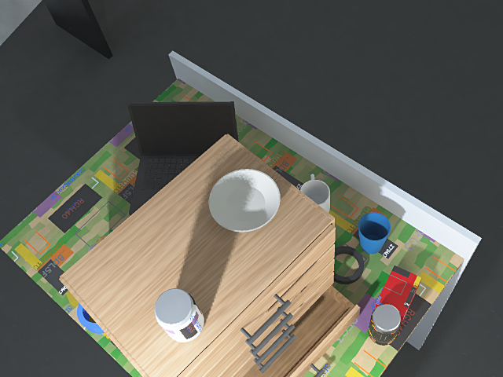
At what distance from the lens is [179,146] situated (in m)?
1.739

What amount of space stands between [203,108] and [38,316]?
146.6cm

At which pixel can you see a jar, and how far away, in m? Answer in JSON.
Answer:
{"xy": [384, 324], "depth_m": 1.319}

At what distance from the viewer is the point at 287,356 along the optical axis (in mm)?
1422

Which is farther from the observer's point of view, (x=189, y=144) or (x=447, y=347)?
(x=447, y=347)

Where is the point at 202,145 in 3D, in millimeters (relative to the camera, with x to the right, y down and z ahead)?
(-149, -130, 1727)

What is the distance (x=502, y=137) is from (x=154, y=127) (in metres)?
1.836

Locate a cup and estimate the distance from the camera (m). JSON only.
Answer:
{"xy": [373, 231], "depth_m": 1.552}

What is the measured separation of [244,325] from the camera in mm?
1104

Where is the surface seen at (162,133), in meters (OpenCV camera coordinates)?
(-0.269, -0.167, 1.713)

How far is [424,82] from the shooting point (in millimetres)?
2969

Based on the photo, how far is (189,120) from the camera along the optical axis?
167.1 centimetres

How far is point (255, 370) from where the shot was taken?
1.413 metres

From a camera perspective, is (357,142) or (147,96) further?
(147,96)

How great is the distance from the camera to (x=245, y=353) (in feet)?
4.038

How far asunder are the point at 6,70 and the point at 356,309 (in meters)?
2.786

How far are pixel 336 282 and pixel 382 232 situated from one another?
0.594 feet

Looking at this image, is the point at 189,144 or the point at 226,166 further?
the point at 189,144

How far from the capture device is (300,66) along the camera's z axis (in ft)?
10.239
